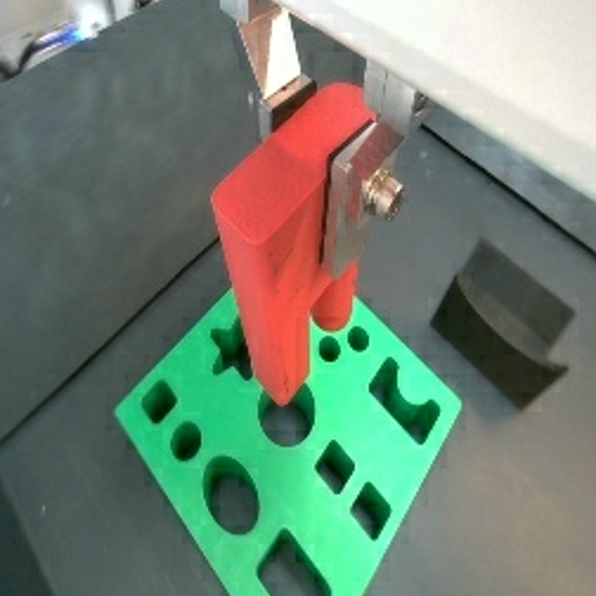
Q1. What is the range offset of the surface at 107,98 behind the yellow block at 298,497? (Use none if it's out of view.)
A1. none

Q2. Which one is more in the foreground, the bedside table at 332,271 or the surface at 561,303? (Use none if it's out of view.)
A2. none

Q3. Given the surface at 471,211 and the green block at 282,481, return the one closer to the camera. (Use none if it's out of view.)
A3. The green block at 282,481

